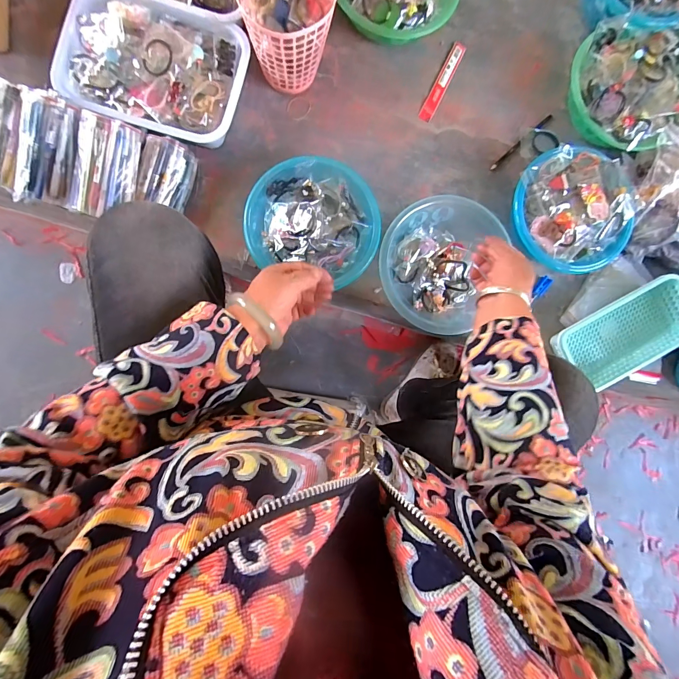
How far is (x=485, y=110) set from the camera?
2.308ft

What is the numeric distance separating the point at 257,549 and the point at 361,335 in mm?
723

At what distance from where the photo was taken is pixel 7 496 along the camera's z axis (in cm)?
20.4

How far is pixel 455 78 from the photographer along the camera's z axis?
707 millimetres

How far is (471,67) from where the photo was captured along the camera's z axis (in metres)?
0.715

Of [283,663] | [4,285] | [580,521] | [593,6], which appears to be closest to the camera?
[283,663]

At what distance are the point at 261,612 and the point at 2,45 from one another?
0.944 metres

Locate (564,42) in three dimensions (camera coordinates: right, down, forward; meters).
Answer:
(0.469, -0.617, 0.721)

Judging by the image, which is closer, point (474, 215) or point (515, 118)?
point (474, 215)

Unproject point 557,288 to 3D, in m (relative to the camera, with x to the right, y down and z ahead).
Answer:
(0.447, -0.105, 0.709)

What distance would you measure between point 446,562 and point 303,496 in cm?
6.7

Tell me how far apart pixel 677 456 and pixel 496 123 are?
3.246 ft

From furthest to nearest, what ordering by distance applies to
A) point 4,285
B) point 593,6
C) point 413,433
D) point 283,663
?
point 4,285 → point 593,6 → point 413,433 → point 283,663

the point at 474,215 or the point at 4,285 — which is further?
the point at 4,285

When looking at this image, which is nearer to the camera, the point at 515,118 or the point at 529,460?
the point at 529,460

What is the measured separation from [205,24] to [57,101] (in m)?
0.267

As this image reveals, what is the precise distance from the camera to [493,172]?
0.697 m

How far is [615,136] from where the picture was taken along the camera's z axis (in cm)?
65.1

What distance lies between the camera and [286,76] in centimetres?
59.7

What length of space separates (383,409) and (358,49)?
746mm

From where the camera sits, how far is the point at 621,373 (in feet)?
2.193

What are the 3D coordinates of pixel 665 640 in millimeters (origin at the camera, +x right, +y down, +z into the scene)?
(842, 777, 896)

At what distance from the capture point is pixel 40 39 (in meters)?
0.638
